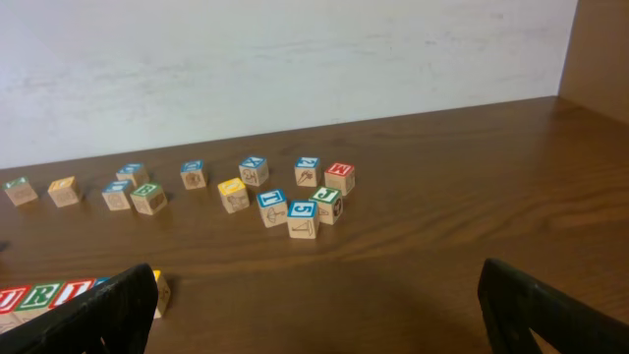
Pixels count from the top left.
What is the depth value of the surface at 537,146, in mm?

About 480 millimetres

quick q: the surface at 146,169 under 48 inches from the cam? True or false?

True

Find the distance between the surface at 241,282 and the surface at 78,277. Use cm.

About 18.6 centimetres

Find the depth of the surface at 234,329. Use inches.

About 10.6 inches

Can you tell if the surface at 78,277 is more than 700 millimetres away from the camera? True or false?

False

